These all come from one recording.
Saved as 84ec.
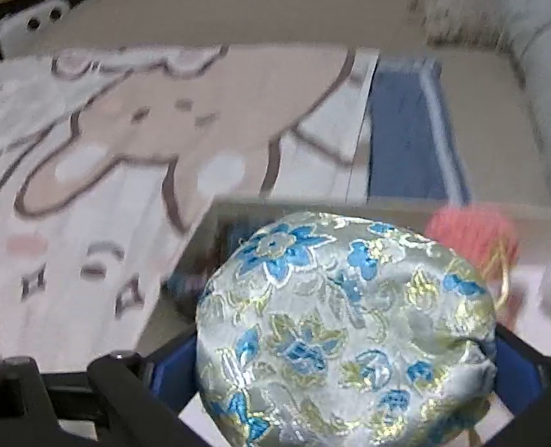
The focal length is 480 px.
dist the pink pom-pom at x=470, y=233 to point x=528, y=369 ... 7.0 in
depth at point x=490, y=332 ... 4.6 in
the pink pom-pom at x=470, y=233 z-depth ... 10.3 in
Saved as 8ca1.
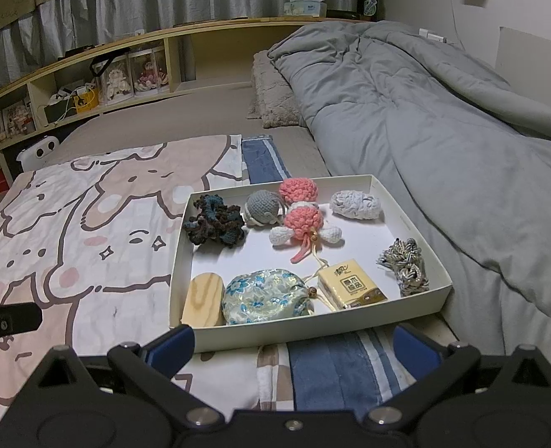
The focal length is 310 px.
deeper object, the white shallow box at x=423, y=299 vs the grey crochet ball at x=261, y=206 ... the grey crochet ball
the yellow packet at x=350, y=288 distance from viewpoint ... 13.4 in
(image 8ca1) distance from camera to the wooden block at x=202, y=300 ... 13.6 in
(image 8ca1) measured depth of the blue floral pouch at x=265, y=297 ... 13.2 in
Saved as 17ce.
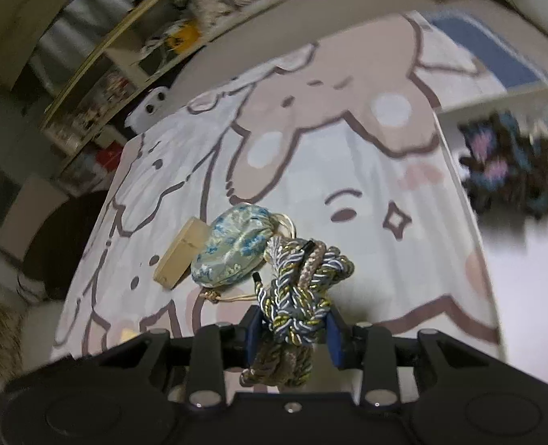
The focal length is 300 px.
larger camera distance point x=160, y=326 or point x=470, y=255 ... point x=160, y=326
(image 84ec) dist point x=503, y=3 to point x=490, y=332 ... 22.6 in
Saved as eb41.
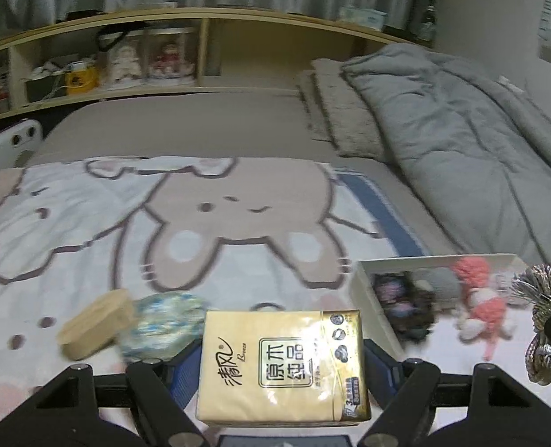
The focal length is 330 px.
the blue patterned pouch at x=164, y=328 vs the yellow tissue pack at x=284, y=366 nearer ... the yellow tissue pack
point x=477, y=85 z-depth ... 30.4 in
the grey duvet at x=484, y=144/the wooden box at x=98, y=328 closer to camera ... the wooden box
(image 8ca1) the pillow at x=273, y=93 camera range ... 36.0 in
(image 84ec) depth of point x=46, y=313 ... 13.2 in
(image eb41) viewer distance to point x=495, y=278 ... 16.0 in
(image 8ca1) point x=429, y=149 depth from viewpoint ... 17.5 in
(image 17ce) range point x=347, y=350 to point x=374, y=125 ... 10.5 in
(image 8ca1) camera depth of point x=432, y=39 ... 29.9 in
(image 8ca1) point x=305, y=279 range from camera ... 15.4 in
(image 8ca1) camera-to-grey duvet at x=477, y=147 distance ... 15.9 in
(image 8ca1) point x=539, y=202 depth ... 11.3 in
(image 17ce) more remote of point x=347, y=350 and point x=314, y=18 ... point x=314, y=18
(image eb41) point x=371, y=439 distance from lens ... 2.2 in
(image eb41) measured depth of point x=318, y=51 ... 49.5 in
